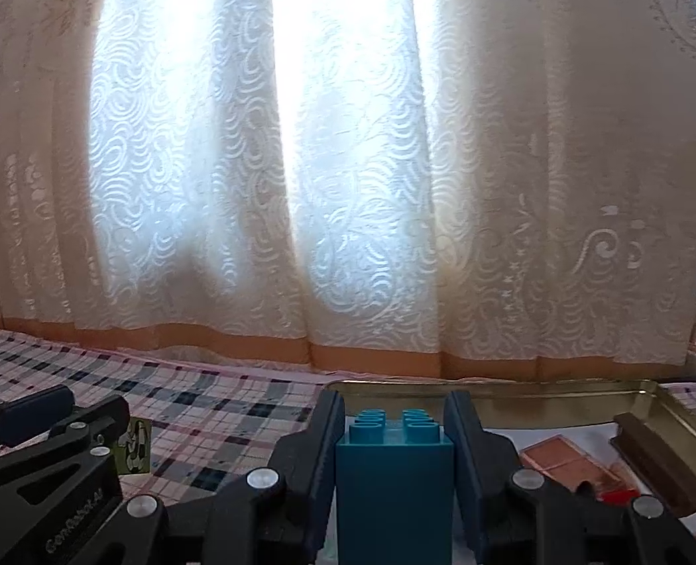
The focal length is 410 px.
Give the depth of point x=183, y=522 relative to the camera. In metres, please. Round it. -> 0.07 metres
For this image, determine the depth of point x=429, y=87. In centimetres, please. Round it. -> 37 centimetres
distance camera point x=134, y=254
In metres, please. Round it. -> 0.46 metres
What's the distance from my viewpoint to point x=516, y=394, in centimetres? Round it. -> 30 centimetres
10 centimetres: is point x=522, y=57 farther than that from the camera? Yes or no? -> yes
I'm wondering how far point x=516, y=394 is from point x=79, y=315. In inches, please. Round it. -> 22 inches
